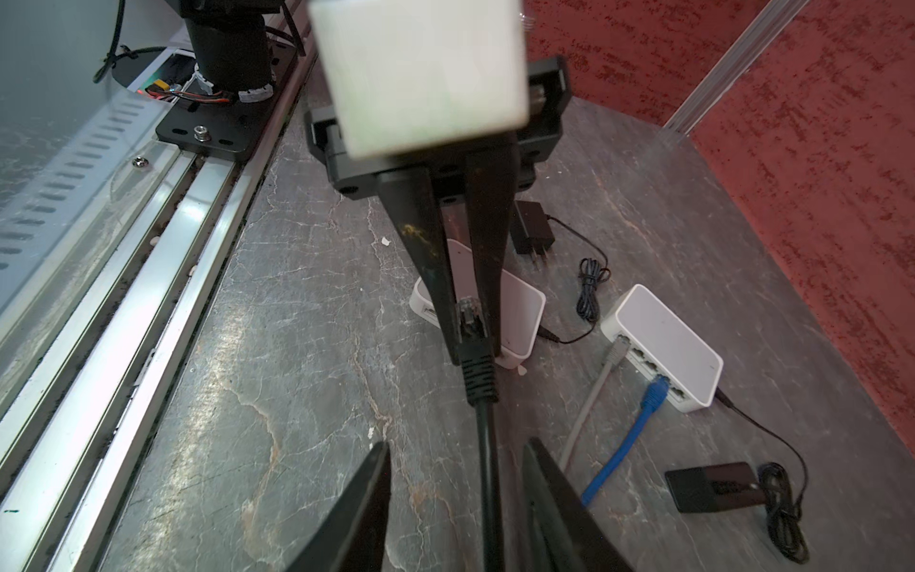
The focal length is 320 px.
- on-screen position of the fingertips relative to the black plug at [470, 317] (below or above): below
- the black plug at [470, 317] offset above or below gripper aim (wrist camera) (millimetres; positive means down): -14
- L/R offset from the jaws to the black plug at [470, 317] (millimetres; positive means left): -9
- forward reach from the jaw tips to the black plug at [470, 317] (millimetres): 51
